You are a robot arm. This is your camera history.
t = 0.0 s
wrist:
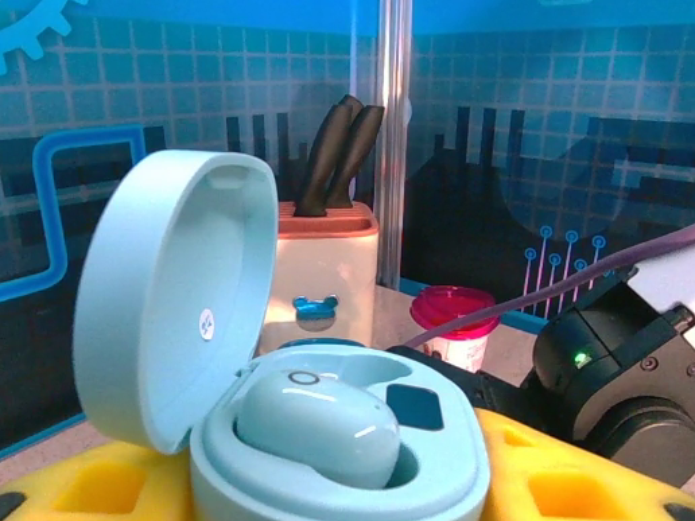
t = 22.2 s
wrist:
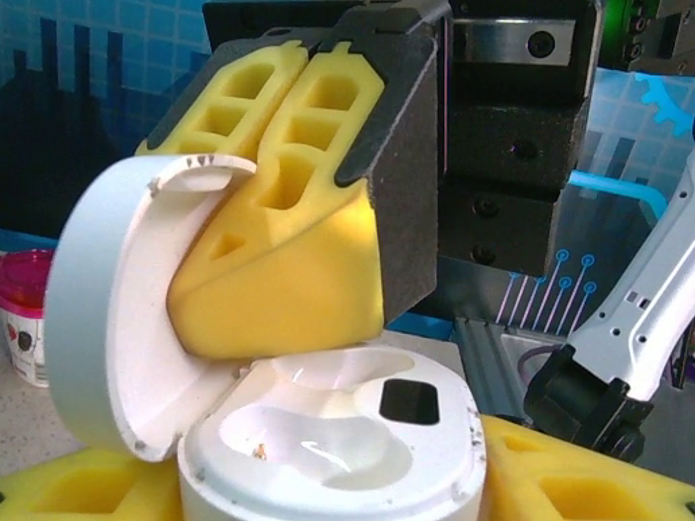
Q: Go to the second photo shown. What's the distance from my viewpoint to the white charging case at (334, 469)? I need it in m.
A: 0.059 meters, roughly.
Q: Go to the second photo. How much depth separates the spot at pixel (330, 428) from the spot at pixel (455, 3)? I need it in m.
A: By about 0.057 meters.
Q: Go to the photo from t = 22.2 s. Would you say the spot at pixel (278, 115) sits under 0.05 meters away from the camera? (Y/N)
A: N
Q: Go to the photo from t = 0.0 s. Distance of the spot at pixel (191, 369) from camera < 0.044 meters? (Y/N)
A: N
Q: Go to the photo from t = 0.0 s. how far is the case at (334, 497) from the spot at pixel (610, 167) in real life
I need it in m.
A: Approximately 0.745 meters.
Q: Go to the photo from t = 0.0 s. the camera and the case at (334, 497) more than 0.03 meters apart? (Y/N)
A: Y
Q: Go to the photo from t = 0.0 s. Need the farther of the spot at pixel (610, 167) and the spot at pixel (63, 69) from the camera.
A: The spot at pixel (610, 167) is deeper.
